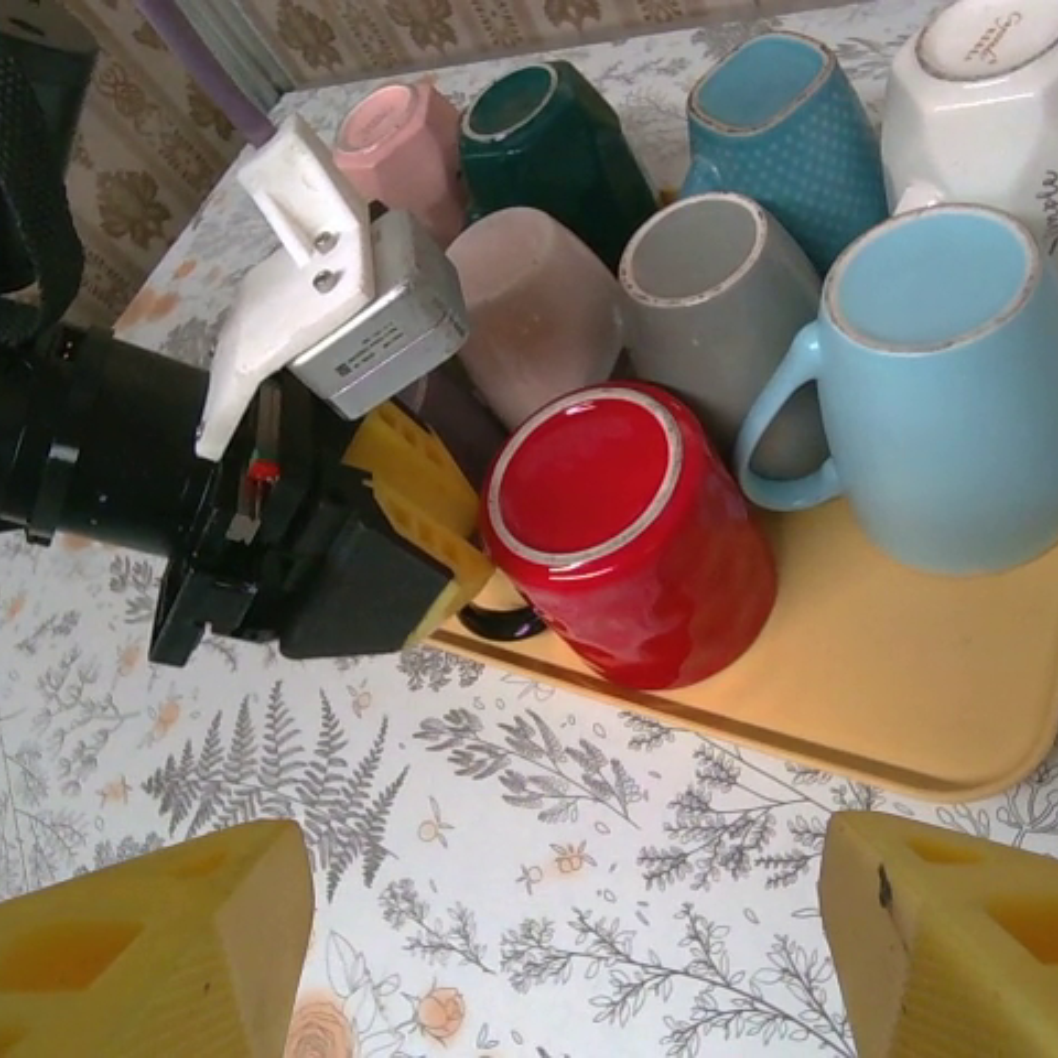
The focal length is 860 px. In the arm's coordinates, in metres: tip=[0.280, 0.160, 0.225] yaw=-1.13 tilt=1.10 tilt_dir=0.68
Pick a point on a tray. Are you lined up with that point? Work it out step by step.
Tray: pixel (909, 682)
Going straight down, the gripper lands at: (868, 1018)
Offset right in the image ≈ 0.035 m
Offset up in the image ≈ 0.097 m
Image right, in the arm's axes = (cos(yaw), sin(yaw)) = (cos(-1.13), sin(-1.13)) = (0.427, -0.904)
Image up, in the arm's axes = (-sin(yaw), cos(yaw)) = (0.904, 0.427)
Move = offset right × image right + offset up × image up = 0.035 × (0.427, -0.904) + 0.097 × (0.904, 0.427) = (0.103, 0.010) m
Goal = tip + move = (0.280, 0.160) + (0.103, 0.010) = (0.383, 0.170) m
Distance to move = √(0.103² + 0.010²) = 0.103 m
Lined up (within 0.02 m)? 0.103 ≥ 0.02, so no
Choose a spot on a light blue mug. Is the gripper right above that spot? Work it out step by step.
Light blue mug: pixel (942, 353)
Going straight down, the gripper lands at: (868, 1018)
Offset right in the image ≈ 0.066 m
Offset up in the image ≈ 0.146 m
Image right, in the arm's axes = (cos(yaw), sin(yaw)) = (cos(-1.13), sin(-1.13)) = (0.427, -0.904)
Image up, in the arm's axes = (-sin(yaw), cos(yaw)) = (0.904, 0.427)
Move = offset right × image right + offset up × image up = 0.066 × (0.427, -0.904) + 0.146 × (0.904, 0.427) = (0.160, 0.003) m
Goal = tip + move = (0.280, 0.160) + (0.160, 0.003) = (0.440, 0.163) m
Distance to move = √(0.160² + 0.003²) = 0.160 m
Lined up (within 0.02 m)? 0.160 ≥ 0.02, so no
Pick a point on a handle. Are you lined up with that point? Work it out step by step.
Handle: pixel (801, 494)
Going straight down, the gripper lands at: (868, 1018)
Offset right in the image ≈ 0.015 m (measured in the arm's xy plane; from this camera angle, the point appears left of the landing spot)
Offset up in the image ≈ 0.171 m
Image right, in the arm's axes = (cos(yaw), sin(yaw)) = (cos(-1.13), sin(-1.13)) = (0.427, -0.904)
Image up, in the arm's axes = (-sin(yaw), cos(yaw)) = (0.904, 0.427)
Move = offset right × image right + offset up × image up = 0.015 × (0.427, -0.904) + 0.171 × (0.904, 0.427) = (0.161, 0.059) m
Goal = tip + move = (0.280, 0.160) + (0.161, 0.059) = (0.441, 0.219) m
Distance to move = √(0.161² + 0.059²) = 0.171 m
Lined up (within 0.02 m)? 0.171 ≥ 0.02, so no
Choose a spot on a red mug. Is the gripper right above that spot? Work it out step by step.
Red mug: pixel (616, 516)
Going straight down, the gripper lands at: (868, 1018)
Offset right in the image ≈ -0.034 m
Offset up in the image ≈ 0.133 m
Image right, in the arm's axes = (cos(yaw), sin(yaw)) = (cos(-1.13), sin(-1.13)) = (0.427, -0.904)
Image up, in the arm's axes = (-sin(yaw), cos(yaw)) = (0.904, 0.427)
Move = offset right × image right + offset up × image up = -0.034 × (0.427, -0.904) + 0.133 × (0.904, 0.427) = (0.106, 0.088) m
Goal = tip + move = (0.280, 0.160) + (0.106, 0.088) = (0.386, 0.248) m
Distance to move = √(0.106² + 0.088²) = 0.138 m
Lined up (within 0.02 m)? 0.138 ≥ 0.02, so no
